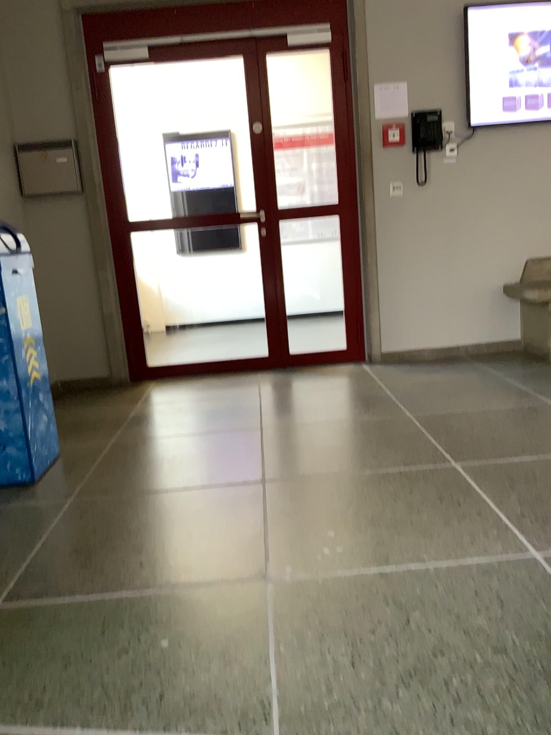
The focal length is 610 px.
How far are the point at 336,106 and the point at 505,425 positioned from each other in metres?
2.38

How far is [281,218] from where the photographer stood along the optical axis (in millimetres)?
4125

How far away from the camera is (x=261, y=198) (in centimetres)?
414

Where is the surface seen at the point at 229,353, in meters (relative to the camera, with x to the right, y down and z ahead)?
(-0.32, -0.04, 4.40)

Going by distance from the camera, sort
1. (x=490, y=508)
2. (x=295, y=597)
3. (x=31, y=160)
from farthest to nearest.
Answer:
(x=31, y=160)
(x=490, y=508)
(x=295, y=597)

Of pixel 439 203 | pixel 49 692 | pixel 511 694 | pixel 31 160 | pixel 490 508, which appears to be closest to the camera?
pixel 511 694

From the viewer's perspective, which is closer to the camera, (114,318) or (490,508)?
(490,508)

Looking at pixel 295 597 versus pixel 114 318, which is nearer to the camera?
pixel 295 597

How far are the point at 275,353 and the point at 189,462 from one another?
1811 millimetres

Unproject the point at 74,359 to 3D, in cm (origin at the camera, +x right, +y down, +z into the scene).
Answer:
(-138, 0, 425)

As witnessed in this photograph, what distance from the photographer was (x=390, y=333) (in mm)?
4273

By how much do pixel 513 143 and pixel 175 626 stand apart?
3.76 meters

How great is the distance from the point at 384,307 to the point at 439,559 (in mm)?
2743

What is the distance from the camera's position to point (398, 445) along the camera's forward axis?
101 inches

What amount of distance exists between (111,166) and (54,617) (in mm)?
3236

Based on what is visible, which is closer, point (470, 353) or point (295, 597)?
point (295, 597)

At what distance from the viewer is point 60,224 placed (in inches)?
160

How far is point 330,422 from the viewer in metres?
2.95

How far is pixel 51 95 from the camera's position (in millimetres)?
3918

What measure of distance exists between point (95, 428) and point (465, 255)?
2661 mm

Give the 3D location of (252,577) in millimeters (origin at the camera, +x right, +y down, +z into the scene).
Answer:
(-58, 586, 1655)

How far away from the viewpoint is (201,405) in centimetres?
347

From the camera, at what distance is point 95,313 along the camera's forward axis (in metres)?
4.21
